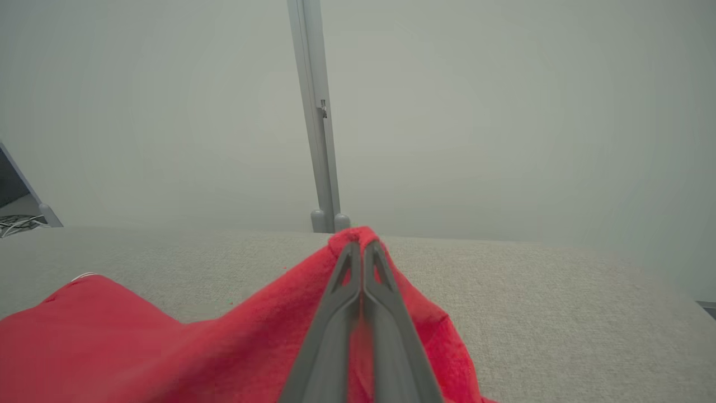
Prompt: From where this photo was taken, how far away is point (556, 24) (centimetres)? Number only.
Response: 42.3

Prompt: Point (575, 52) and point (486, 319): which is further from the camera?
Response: point (575, 52)

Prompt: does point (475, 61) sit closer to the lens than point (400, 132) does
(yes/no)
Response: Yes

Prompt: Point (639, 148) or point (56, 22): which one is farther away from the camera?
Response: point (56, 22)

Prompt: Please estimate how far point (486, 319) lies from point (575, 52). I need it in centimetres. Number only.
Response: 48.0

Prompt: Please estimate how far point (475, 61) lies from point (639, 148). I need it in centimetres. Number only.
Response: 35.0

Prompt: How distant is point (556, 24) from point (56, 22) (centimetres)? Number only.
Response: 101.6

